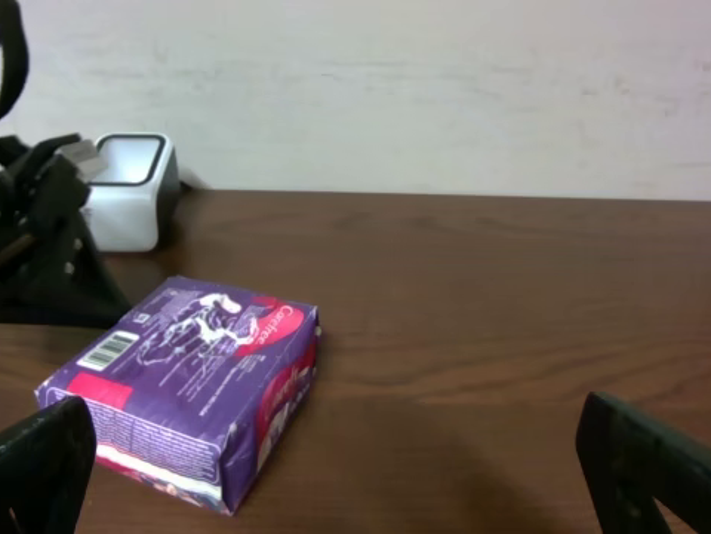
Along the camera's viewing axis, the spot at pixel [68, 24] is 48.9 cm out.
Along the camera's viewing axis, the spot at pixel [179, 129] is 55.4 cm out.
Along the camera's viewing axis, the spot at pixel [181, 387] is 23.4 cm out.
